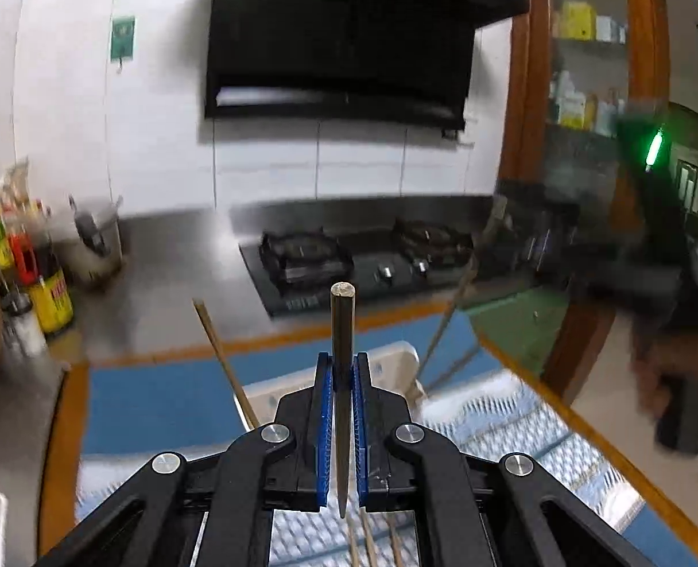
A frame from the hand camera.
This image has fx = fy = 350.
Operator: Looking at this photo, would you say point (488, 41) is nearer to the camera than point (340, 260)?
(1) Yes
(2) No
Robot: 2
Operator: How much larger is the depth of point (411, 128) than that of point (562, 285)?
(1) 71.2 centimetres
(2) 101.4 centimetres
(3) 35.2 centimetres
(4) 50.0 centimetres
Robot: 2
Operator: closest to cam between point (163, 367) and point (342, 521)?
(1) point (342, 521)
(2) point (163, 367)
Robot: 1
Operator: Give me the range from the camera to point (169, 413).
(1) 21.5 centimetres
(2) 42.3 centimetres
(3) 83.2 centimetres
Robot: 2
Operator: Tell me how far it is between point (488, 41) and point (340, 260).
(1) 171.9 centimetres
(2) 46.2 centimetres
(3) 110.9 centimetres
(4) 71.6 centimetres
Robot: 3
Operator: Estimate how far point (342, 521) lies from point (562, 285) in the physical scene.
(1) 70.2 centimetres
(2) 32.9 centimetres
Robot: 2
